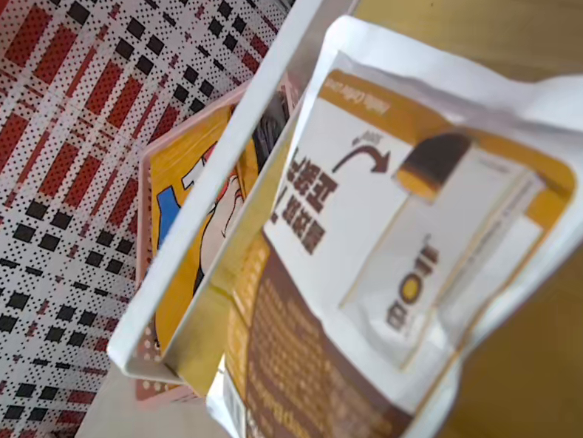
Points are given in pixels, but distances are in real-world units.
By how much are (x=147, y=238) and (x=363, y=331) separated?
0.593 meters

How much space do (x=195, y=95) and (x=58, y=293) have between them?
0.334m

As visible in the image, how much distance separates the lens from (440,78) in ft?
0.320

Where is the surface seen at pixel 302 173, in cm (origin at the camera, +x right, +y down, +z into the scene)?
(0.3, -0.9, 10.9)

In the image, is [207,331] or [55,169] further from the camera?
[55,169]

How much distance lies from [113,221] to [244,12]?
14.48 inches

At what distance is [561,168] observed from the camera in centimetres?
7.0

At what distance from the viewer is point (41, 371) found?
0.732 metres

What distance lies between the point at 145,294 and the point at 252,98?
0.072 meters

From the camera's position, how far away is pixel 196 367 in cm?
18.2

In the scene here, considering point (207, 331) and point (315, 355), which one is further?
point (207, 331)

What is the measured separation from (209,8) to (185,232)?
66.5cm

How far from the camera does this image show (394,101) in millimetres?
98

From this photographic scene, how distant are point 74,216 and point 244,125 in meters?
0.605

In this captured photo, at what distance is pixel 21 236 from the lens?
0.663m

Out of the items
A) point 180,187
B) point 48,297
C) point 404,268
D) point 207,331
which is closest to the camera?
point 404,268

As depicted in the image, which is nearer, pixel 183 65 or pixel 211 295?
pixel 211 295

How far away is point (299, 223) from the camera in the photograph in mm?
103

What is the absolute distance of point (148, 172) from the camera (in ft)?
2.273

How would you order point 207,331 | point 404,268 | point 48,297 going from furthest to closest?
1. point 48,297
2. point 207,331
3. point 404,268

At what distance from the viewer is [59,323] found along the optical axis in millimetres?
732

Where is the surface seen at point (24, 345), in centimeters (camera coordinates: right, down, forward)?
(-36.2, 16.0, 70.6)

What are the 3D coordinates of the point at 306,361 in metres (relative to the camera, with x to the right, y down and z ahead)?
(0.003, 0.024, 0.089)
